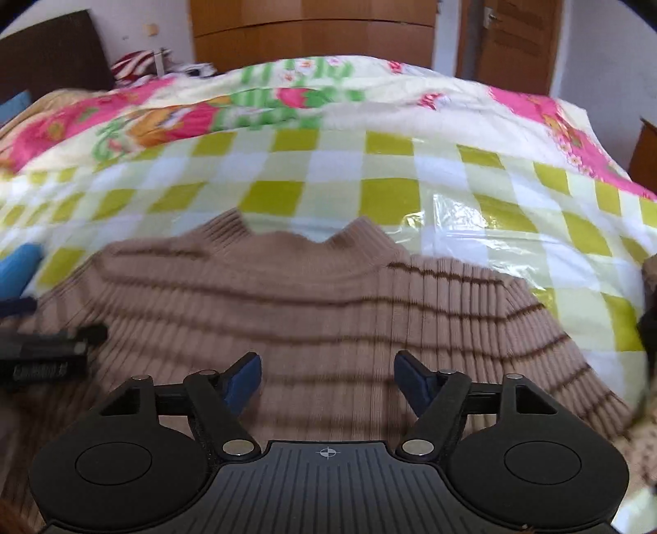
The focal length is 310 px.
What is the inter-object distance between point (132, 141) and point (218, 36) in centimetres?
180.4

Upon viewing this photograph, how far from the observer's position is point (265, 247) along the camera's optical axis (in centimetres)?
22.4

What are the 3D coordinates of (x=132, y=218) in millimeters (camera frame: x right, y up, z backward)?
(-215, 72, -277)

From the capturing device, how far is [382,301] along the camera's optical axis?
0.198 meters

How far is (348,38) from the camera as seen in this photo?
1.430 meters

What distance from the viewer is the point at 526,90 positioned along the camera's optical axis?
1705mm

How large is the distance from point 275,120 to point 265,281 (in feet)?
0.913

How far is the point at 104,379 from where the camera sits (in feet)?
0.505

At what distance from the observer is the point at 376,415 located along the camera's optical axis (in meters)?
0.147

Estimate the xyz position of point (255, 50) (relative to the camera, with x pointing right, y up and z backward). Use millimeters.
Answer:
(-492, 1539, -1528)

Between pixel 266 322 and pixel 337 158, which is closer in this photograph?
pixel 266 322

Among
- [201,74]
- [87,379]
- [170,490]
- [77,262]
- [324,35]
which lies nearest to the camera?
[170,490]

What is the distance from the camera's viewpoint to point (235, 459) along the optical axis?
54 mm

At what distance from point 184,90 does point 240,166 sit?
54.6 centimetres

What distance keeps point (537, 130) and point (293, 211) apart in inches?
15.62

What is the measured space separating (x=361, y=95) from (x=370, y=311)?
1.733 feet

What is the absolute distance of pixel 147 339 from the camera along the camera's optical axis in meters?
0.176

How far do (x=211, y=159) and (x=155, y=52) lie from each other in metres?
1.337

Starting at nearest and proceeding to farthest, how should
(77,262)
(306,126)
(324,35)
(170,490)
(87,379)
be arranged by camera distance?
(170,490)
(87,379)
(77,262)
(306,126)
(324,35)

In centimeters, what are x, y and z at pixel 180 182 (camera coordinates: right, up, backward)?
(-17.6, 11.9, -31.2)

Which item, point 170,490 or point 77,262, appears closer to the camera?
point 170,490

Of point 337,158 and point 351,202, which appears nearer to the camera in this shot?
point 351,202

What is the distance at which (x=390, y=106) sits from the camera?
36.3cm
